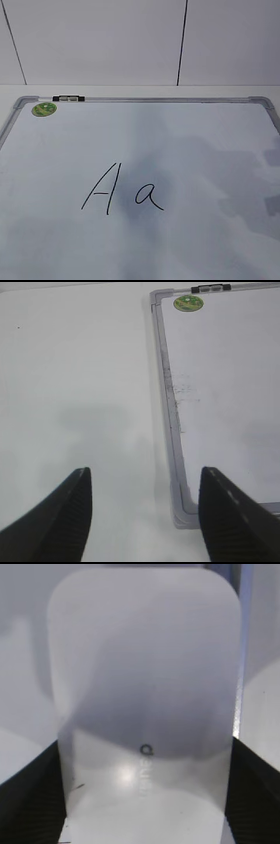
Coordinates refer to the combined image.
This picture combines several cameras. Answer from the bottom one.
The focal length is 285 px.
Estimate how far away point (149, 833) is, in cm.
10.9
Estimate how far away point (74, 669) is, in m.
0.089
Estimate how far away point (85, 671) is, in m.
0.089
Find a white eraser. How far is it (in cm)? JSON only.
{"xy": [143, 698], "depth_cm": 9.2}
